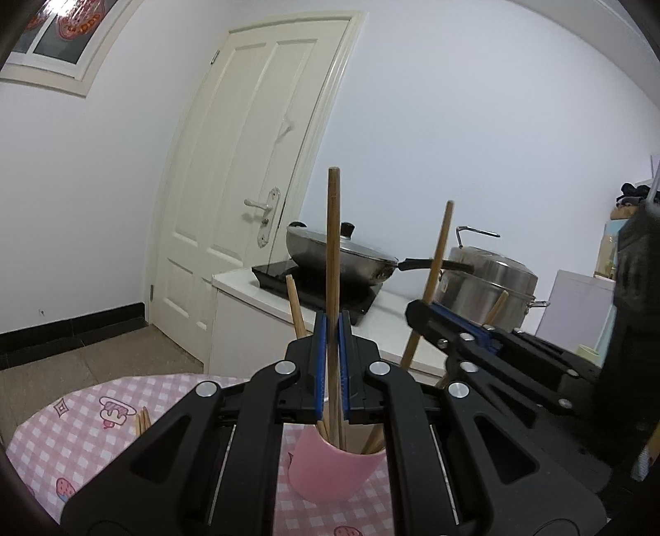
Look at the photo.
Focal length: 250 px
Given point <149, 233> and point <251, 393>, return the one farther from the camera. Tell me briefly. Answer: Between point <149, 233> and point <251, 393>, the greater distance from the camera belongs to point <149, 233>.
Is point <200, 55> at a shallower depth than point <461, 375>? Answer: no
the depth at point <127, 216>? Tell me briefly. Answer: Seen from the camera, point <127, 216> lies at a depth of 1.110 m.
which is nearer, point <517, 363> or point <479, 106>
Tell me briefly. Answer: The nearer to the camera, of point <517, 363> and point <479, 106>, is point <517, 363>.
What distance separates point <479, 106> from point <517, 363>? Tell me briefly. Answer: The straight-line distance between point <479, 106> and point <517, 363> is 1.061 m.
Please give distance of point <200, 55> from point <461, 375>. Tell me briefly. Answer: Measured point to point, point <200, 55> and point <461, 375> are 1.885 m apart.
